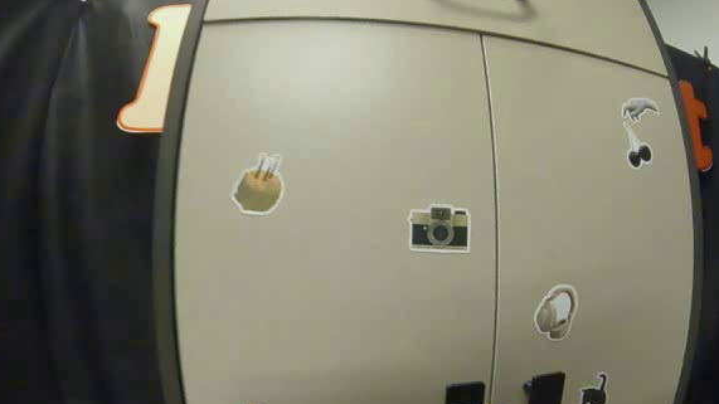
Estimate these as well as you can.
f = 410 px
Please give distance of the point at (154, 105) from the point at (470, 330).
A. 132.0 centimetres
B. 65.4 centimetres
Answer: B
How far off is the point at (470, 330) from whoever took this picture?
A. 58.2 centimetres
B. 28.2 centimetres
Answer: B
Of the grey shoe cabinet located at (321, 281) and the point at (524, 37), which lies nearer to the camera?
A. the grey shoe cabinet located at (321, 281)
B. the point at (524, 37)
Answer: A
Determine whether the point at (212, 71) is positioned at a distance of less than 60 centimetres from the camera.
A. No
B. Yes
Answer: B
